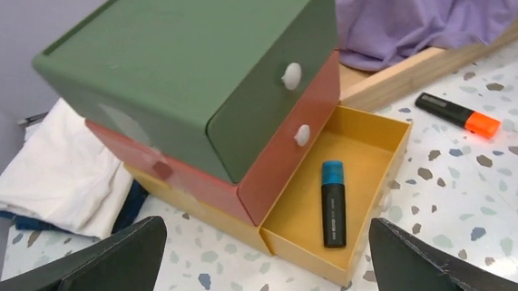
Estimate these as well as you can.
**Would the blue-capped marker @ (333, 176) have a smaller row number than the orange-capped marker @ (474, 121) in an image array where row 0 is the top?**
no

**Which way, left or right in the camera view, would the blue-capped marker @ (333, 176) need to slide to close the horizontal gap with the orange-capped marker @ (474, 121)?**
right

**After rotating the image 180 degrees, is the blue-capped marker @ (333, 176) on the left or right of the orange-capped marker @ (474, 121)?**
right

